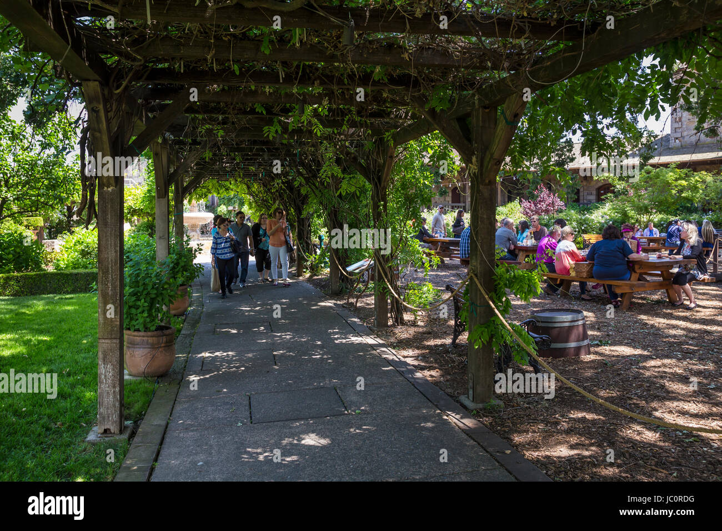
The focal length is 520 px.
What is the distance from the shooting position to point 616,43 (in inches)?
128

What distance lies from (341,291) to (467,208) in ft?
56.5

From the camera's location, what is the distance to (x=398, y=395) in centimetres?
516

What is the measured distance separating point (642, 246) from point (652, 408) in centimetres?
1117

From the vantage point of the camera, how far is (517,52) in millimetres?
4168

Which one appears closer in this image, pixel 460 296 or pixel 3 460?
pixel 3 460

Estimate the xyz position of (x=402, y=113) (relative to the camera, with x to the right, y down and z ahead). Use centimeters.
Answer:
(54, -197, 677)

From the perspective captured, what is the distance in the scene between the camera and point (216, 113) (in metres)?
7.00

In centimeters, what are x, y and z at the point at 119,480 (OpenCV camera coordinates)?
(-162, 144, 351)

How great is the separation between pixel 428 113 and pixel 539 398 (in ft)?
9.77

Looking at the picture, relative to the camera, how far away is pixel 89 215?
14.8 ft

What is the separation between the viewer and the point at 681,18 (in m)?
2.81

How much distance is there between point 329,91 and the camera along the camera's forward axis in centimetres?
593

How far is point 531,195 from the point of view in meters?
24.2

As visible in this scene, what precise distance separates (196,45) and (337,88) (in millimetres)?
1513

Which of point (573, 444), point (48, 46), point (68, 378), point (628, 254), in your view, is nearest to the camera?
point (48, 46)

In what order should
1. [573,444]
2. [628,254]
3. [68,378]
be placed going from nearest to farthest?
[573,444] → [68,378] → [628,254]

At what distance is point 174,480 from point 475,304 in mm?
2906

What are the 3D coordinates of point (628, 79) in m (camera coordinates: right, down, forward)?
(2.01, -1.39, 3.94)

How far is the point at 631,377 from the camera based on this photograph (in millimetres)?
5543

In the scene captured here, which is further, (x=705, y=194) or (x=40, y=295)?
(x=705, y=194)

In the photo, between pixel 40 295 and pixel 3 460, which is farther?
pixel 40 295

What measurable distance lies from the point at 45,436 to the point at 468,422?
3505 millimetres
